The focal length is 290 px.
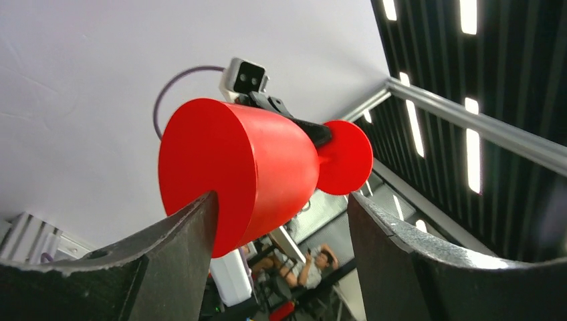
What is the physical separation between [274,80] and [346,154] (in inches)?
18.59

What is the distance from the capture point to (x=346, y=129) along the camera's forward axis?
0.275 meters

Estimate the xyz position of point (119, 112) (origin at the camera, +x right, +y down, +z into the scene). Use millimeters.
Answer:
(-355, -104, 603)

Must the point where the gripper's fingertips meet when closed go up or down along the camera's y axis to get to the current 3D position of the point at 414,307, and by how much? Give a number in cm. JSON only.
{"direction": "down", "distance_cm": 1.8}

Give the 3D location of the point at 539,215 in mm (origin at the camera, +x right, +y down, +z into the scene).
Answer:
(2024, 436, 2300)

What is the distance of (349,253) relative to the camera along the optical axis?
4.025m

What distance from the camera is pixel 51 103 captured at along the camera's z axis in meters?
0.550

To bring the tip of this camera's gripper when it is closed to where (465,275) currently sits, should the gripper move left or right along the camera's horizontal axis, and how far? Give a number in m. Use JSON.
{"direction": "right", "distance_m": 0.034}

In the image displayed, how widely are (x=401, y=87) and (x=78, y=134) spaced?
777mm

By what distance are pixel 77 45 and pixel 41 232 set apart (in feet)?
1.372

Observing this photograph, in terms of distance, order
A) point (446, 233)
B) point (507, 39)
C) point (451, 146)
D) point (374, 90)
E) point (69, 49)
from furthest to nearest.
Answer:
point (446, 233) > point (451, 146) > point (507, 39) > point (374, 90) > point (69, 49)

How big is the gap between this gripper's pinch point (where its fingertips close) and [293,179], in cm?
1.7

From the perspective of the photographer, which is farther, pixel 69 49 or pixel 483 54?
pixel 483 54

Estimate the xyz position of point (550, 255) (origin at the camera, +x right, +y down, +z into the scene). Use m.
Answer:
(2.267, 0.815, 2.475)

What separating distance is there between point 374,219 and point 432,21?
2425 millimetres

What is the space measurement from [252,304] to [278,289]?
109.46 inches

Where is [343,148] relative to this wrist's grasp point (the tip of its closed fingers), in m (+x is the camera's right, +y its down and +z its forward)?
(0.055, -0.031, 0.128)

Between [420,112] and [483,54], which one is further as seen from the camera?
[420,112]

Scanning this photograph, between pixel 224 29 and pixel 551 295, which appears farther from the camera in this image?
pixel 224 29

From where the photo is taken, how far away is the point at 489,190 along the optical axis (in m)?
2.696

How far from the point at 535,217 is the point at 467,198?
769 millimetres

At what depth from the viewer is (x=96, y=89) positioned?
0.568 metres

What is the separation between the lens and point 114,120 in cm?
60.8

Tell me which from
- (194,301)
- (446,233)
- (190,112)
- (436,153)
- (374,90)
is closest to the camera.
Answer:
(194,301)

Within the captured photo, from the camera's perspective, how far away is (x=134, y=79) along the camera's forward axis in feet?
1.913

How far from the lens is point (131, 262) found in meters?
0.064

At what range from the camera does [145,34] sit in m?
0.551
